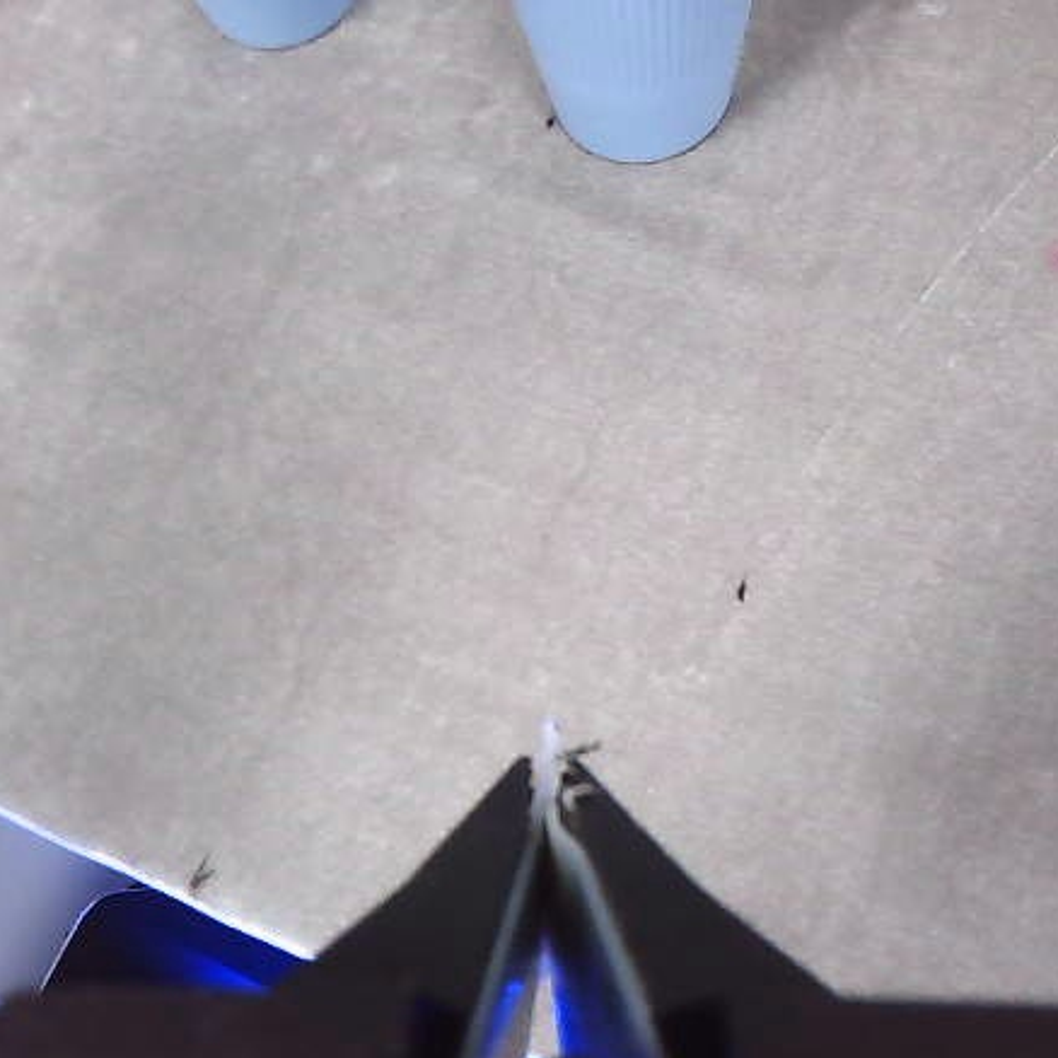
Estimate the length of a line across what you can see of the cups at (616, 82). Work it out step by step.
True size ≈ 5.4 cm
Edge pixels: (544, 82), (735, 82)
Size in pixels = 735 - 544 = 191 px
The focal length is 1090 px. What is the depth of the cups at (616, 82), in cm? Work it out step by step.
Distance from the camera = focal length * true size / size in pixels = 1090 * 5.4 / 191 = 30.8 cm
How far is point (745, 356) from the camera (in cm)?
31.5
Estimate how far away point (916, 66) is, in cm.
33.3
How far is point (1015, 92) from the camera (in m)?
0.326
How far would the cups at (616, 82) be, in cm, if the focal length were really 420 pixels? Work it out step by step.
Distance from the camera = focal length * true size / size in pixels = 420 * 5.4 / 191 = 11.9 cm
